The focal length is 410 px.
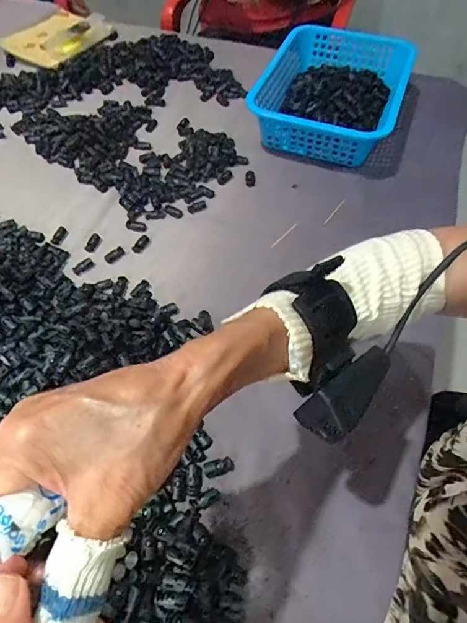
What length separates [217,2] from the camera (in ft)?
3.394

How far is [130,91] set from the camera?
30.64 inches

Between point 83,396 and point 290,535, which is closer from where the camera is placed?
point 83,396

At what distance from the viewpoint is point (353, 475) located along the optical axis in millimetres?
403

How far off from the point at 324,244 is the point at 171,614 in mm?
478

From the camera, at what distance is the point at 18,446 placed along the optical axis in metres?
0.159

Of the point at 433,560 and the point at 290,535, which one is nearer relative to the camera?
the point at 433,560

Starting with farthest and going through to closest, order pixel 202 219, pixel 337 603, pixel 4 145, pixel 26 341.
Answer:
pixel 4 145
pixel 202 219
pixel 26 341
pixel 337 603

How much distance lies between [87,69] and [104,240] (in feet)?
1.426

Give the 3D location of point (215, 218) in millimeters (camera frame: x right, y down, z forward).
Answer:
(-26, -135, 602)

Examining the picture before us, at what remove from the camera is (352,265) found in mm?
268

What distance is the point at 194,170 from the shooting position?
0.641 m

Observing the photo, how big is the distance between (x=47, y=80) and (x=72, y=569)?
0.879 meters

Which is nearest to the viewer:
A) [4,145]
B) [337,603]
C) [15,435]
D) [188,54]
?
[15,435]

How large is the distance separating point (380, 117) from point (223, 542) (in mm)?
685

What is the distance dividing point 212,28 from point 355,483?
1.204 metres

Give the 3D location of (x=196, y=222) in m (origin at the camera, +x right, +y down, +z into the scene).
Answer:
(-0.054, -0.128, 0.597)

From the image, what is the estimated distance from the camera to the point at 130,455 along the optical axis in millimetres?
164

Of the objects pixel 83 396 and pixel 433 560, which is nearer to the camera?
pixel 83 396

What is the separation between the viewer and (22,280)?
0.518 m

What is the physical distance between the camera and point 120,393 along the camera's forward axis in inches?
6.95

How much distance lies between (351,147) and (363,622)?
57.5 centimetres

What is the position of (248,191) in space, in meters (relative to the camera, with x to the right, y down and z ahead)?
(0.023, -0.181, 0.623)
